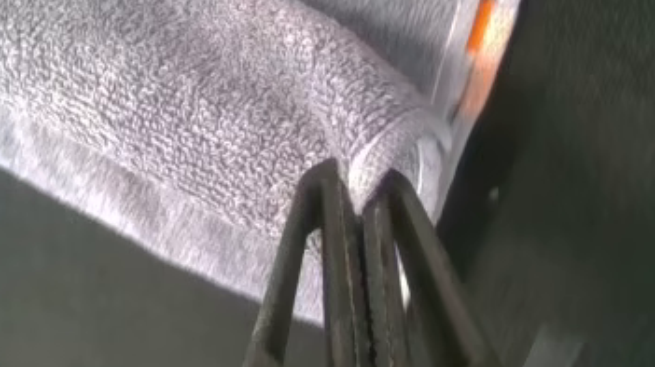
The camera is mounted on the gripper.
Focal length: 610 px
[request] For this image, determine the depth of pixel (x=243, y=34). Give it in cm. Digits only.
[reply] 17.9
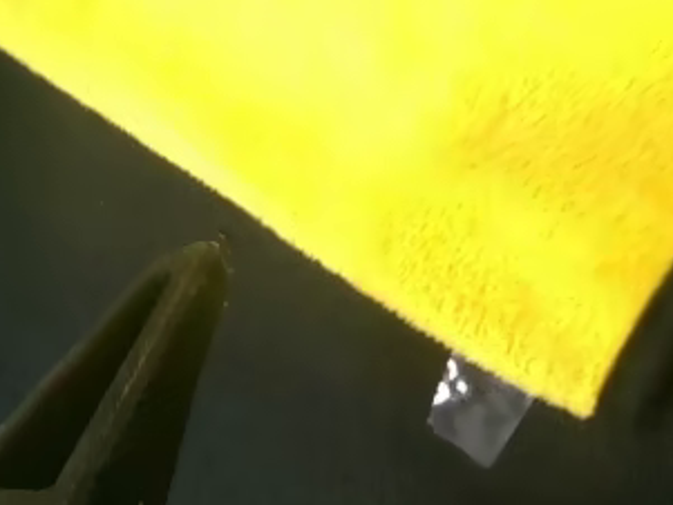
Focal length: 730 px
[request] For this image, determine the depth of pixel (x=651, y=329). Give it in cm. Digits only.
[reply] 12.8
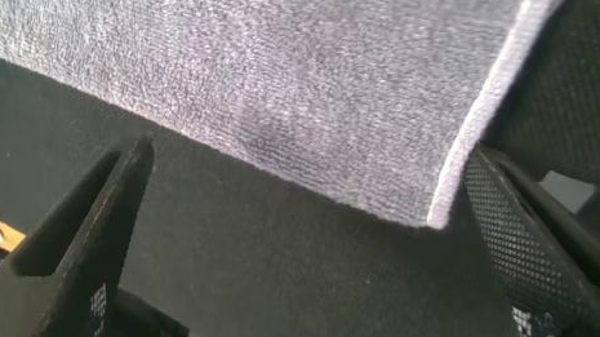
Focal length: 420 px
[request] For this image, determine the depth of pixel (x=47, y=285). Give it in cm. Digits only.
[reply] 7.2
